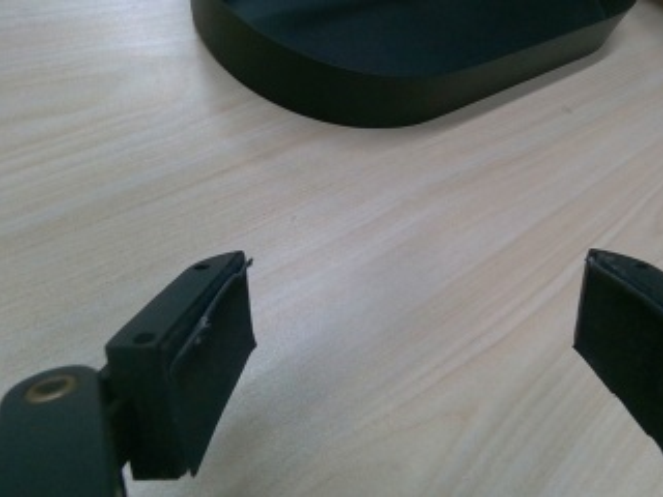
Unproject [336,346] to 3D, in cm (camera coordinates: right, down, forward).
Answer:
(0.2, 3.2, 14.9)

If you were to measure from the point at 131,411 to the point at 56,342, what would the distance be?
83 millimetres

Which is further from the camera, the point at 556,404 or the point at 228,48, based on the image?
the point at 228,48

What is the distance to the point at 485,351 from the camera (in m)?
0.158

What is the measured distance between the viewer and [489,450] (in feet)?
0.461

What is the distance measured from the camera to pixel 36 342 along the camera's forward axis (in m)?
0.134

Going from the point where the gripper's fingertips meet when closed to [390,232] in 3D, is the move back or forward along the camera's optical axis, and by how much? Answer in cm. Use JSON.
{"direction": "forward", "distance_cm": 6.4}

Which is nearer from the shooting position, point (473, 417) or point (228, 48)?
point (473, 417)

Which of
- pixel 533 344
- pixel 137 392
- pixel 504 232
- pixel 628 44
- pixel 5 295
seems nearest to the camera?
pixel 137 392

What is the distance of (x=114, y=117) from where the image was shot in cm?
17.8

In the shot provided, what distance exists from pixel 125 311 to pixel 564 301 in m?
0.160

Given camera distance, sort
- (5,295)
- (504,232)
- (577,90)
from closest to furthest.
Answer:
(5,295) < (504,232) < (577,90)

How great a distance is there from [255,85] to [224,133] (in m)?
0.028

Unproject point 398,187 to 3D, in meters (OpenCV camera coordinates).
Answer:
(0.029, -0.026, 0.188)

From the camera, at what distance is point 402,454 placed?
5.35 inches

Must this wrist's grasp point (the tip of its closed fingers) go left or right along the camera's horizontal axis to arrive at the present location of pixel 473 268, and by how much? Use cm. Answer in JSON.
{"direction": "right", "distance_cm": 3.7}

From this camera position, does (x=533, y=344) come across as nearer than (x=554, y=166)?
Yes

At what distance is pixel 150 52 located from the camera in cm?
19.9

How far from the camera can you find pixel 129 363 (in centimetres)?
6.6

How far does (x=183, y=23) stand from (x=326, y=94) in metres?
0.081

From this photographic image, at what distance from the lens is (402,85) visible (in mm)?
183

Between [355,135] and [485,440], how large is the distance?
0.131 m

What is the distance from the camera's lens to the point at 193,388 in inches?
2.89

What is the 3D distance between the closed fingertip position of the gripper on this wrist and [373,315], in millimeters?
48

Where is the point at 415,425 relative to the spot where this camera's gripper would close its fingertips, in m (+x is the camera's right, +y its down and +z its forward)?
(0.007, 0.049, 0.028)

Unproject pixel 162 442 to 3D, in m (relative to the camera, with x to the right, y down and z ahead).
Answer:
(-0.025, 0.029, 0.069)

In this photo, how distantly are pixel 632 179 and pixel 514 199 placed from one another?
0.260 feet
